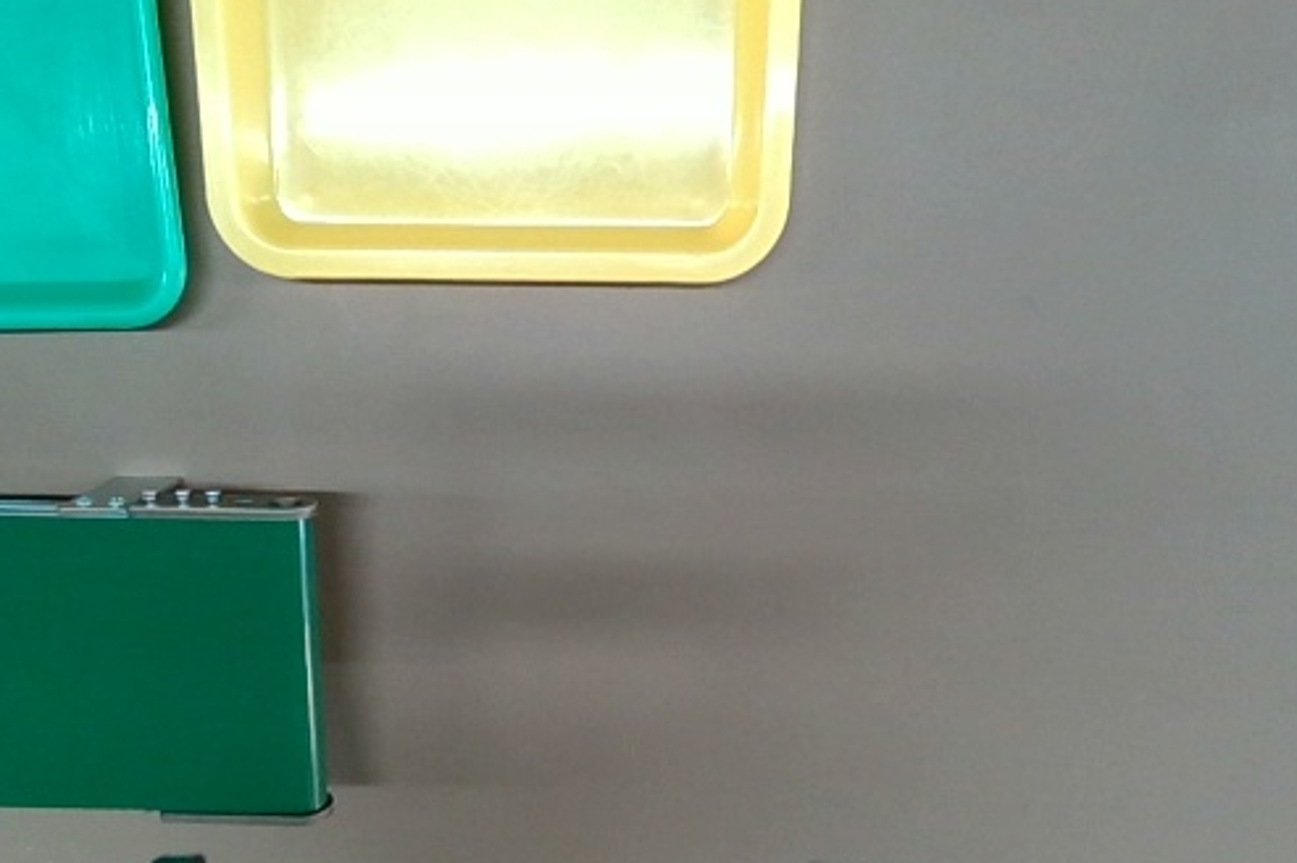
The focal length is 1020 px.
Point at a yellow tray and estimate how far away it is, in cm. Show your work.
Pixel: (469, 80)
Opposite edges: (201, 81), (793, 81)
Size in the image = 793 - 201 = 592 px
Actual size ≈ 26.3 cm
Distance = focal length * actual size / size in the image = 1020 * 26.3 / 592 = 45.3 cm
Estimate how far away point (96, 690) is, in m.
0.480
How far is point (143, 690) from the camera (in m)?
0.480
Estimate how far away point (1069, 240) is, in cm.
48.7
